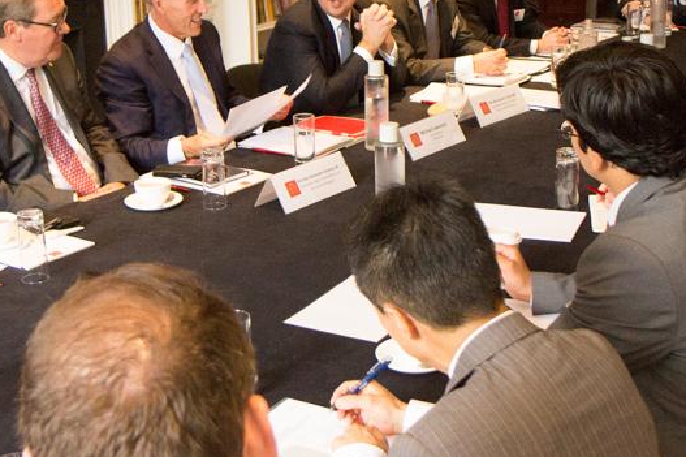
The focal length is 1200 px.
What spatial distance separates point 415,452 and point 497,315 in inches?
14.1

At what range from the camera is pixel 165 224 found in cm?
314

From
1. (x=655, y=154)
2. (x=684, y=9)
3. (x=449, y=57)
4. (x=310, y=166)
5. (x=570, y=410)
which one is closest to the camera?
(x=570, y=410)

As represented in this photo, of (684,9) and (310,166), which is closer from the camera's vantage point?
(310,166)

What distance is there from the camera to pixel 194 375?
1.15 m

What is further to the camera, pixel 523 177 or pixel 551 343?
pixel 523 177

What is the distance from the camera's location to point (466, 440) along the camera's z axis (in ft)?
4.91

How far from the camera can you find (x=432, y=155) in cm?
379

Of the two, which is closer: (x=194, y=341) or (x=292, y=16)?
(x=194, y=341)

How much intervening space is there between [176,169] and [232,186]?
242 mm

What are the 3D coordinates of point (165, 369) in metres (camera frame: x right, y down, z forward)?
(-0.17, 0.13, 1.14)

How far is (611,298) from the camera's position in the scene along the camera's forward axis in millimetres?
2214

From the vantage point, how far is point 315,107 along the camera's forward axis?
443 centimetres

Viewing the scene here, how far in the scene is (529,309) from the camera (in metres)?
2.55

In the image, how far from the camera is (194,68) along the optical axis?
4343 millimetres

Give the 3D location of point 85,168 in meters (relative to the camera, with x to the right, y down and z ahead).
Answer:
(-0.86, -0.20, 4.00)

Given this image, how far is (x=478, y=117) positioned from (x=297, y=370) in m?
2.15

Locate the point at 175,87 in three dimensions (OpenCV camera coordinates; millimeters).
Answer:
(-587, -492, 4185)

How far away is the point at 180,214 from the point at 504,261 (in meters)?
1.04

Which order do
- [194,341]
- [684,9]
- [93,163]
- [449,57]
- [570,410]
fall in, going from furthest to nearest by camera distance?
[684,9]
[449,57]
[93,163]
[570,410]
[194,341]

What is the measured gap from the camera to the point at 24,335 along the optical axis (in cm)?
246

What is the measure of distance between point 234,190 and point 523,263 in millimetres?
1092

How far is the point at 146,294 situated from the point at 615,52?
1500mm
